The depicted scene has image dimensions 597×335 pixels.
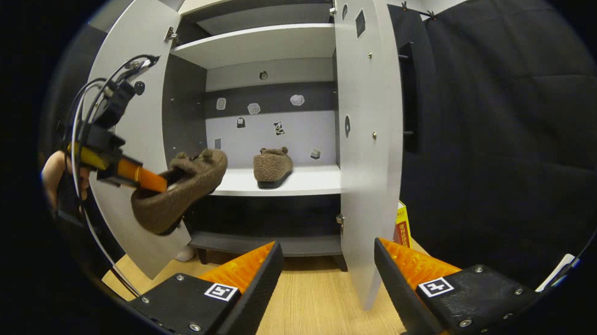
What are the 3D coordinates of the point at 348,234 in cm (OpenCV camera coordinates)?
(9.9, 16.0, 37.1)

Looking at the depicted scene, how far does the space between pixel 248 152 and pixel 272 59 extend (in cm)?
42.1

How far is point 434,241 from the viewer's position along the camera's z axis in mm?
885

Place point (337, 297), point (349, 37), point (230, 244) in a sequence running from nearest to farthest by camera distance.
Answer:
point (349, 37) < point (337, 297) < point (230, 244)

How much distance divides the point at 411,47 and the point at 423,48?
97.7 cm

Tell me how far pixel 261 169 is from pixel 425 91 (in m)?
0.916

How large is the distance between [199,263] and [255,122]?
2.086 ft

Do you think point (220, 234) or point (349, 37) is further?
point (220, 234)

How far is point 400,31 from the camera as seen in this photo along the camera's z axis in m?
0.685

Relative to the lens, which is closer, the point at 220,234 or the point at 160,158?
the point at 160,158

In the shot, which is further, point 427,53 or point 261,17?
point 427,53

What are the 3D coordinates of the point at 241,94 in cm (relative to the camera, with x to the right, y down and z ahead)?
(-22.9, -31.1, 68.2)

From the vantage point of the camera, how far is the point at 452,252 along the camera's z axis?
2.485 feet

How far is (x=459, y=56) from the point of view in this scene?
56.5cm

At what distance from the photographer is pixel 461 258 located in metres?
0.689

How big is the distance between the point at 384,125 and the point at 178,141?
1.947 ft

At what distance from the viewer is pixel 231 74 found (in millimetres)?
658

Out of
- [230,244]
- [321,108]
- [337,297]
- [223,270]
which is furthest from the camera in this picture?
[321,108]

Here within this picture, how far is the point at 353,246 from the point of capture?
1.066 ft

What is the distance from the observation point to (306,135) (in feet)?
2.367

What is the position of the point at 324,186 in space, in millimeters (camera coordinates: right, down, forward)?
(61, 51, 457)

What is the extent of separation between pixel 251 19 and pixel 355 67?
1.905ft

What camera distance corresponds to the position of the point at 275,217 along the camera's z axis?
0.680 metres
